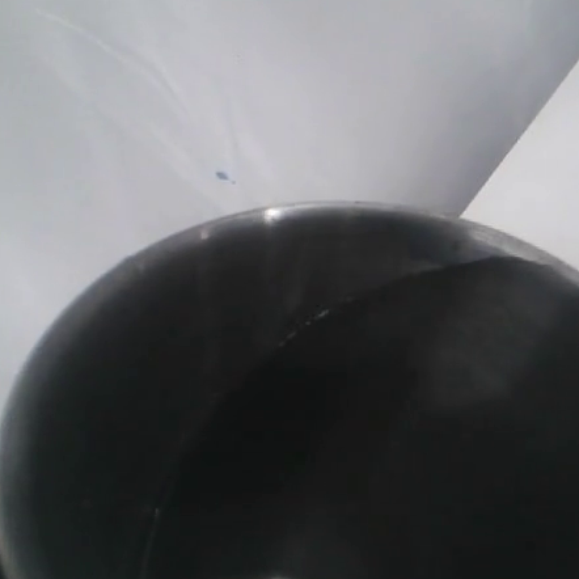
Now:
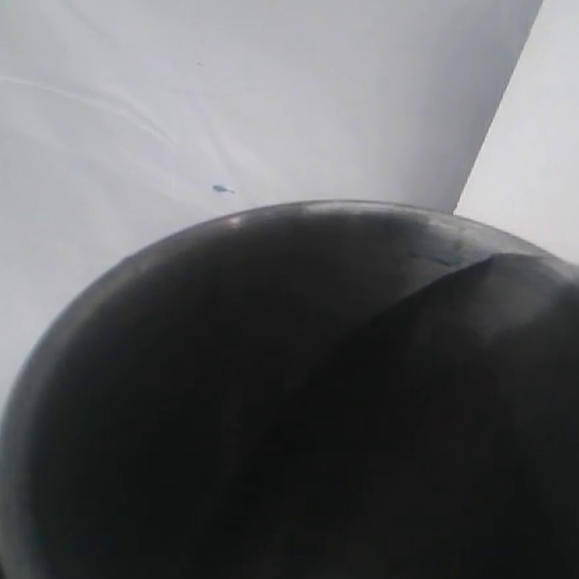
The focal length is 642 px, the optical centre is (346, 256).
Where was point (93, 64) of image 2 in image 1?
[138, 26]
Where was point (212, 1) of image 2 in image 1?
[264, 0]
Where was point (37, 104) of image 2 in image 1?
[74, 48]
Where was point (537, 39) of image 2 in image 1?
[544, 119]
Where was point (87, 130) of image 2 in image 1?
[114, 86]
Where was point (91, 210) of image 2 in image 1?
[96, 163]
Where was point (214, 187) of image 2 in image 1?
[217, 174]
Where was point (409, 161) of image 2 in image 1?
[400, 197]
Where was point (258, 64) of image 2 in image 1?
[290, 70]
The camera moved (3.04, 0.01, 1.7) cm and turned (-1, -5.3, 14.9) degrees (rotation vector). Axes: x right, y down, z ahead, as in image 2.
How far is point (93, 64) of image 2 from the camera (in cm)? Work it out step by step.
In image 1: (138, 26)
Lens distortion: small
Without the rotation = (138, 26) rotated by (1, 5.3, -14.9) degrees = (149, 73)
Shift in x = 149 − 93 = 56 px
Pixels from centre = 149 − 346 = -197 px
Depth = (focal length × move right − pixels from centre × move ahead) / shift = (642 × 3.04 − (-197) × 1.7) / 56 = (1951.68 − (-334.9)) / 56 = 2286.58 / 56 = 40.8 cm
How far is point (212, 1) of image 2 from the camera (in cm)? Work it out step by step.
In image 1: (264, 0)
Lens distortion: small
Without the rotation = (264, 0) rotated by (1, 5.3, -14.9) degrees = (259, 12)
Shift in x = 259 − 212 = 47 px
Pixels from centre = 259 − 346 = -87 px
Depth = (focal length × move right − pixels from centre × move ahead) / shift = (642 × 3.04 − (-87) × 1.7) / 47 = (1951.68 − (-147.9)) / 47 = 2099.58 / 47 = 44.7 cm
